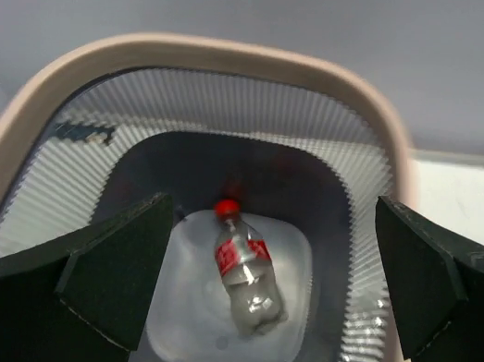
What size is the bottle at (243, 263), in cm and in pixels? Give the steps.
Actual size ~ 17.0 cm
Edges: (225, 200), (264, 333)
Size in the image = sqrt((264 - 225)**2 + (333 - 200)**2) = 139 px
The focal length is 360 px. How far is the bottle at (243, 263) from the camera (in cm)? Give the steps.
Distance = focal length * actual size / size in the image = 360 * 17.0 / 139 = 44.0 cm
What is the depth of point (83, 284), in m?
0.09
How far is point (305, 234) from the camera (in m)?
0.49
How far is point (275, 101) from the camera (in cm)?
27.7
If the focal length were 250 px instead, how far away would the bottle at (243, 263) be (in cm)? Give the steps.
Distance = focal length * actual size / size in the image = 250 * 17.0 / 139 = 30.6 cm
